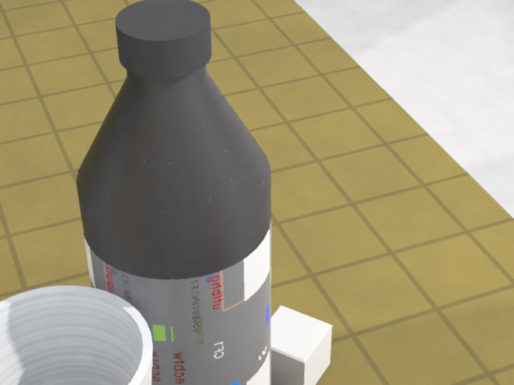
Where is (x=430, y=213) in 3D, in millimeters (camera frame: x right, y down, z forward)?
(98, 12, 541)

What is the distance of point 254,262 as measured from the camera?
338 mm

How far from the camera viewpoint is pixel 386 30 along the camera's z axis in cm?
218.8

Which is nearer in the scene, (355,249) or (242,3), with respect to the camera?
(355,249)

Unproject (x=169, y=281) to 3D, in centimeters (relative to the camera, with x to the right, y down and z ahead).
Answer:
(-3.0, 3.0, 32.3)

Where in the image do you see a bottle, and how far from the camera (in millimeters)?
[181, 204], 309 millimeters

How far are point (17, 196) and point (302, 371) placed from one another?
0.735 ft

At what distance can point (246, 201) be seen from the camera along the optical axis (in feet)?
1.050

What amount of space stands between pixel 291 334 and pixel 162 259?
0.128 metres

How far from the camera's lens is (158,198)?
309mm

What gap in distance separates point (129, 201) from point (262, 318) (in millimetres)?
79

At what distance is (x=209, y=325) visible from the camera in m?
0.338

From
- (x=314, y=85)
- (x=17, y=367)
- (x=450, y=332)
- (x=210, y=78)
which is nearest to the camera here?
(x=210, y=78)

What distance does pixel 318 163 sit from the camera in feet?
1.909

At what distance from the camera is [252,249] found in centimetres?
33.3

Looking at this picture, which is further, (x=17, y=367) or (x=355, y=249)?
(x=355, y=249)

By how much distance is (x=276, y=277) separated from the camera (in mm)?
499

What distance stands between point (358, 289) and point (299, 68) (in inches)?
9.05
